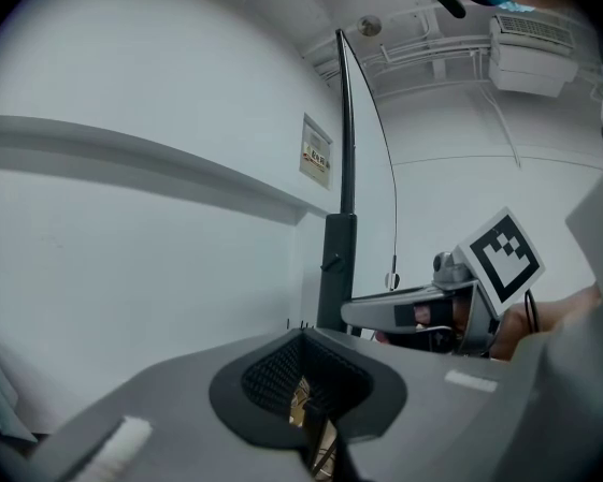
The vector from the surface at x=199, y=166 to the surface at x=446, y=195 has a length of 189 cm.
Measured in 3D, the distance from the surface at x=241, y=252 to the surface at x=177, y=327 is 51 cm.
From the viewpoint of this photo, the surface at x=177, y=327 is 59 cm away.
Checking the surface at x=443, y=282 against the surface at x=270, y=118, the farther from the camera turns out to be the surface at x=270, y=118.
